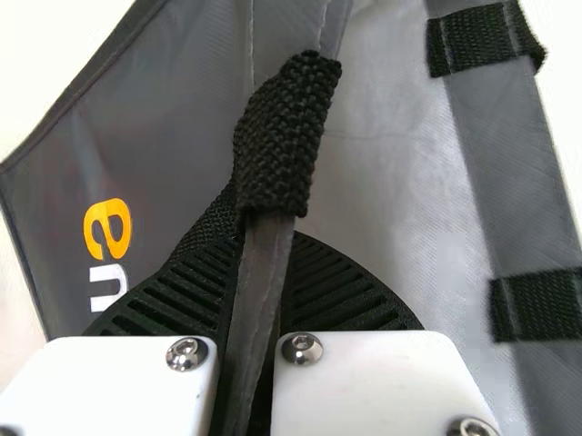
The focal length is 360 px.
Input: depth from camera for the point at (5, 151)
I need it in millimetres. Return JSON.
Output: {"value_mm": 370}
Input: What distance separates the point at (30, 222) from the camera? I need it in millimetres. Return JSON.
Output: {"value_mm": 367}
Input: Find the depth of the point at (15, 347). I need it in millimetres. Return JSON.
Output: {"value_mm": 345}
